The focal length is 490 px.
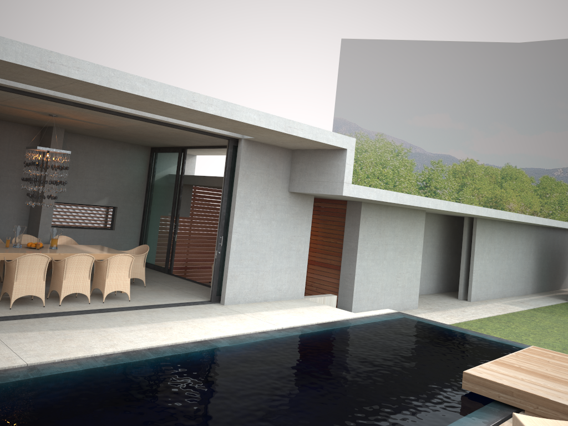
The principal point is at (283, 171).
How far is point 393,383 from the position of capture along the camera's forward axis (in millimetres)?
6035

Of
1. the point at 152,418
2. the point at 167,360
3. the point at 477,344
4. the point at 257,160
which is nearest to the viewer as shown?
the point at 152,418

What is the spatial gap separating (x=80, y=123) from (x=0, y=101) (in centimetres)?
192

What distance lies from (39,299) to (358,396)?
5.70 meters

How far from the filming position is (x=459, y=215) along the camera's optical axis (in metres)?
17.2

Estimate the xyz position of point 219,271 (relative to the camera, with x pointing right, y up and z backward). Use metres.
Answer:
(-1.26, -1.96, -9.65)

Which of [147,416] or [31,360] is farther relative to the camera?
[31,360]

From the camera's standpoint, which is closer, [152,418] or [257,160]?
[152,418]

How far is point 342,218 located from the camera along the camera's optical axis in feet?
43.5

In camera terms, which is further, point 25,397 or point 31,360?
point 31,360

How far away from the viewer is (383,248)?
1330 cm

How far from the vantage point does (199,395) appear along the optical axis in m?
5.05

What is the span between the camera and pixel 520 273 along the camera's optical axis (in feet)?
67.7

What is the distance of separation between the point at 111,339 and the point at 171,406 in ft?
7.34

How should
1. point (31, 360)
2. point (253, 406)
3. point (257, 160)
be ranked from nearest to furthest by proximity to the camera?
1. point (253, 406)
2. point (31, 360)
3. point (257, 160)

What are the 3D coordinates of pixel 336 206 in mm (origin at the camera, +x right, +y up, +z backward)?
(1439, -939, -13453)

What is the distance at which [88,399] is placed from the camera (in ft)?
15.3

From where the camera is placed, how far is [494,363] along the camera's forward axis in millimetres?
6511

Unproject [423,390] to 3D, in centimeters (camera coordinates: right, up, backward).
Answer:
(168, -263, -590)

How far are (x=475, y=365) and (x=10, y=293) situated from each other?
23.3 ft

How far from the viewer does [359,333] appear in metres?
8.42

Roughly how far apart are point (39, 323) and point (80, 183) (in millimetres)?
5834

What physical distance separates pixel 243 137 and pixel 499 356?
5880 mm
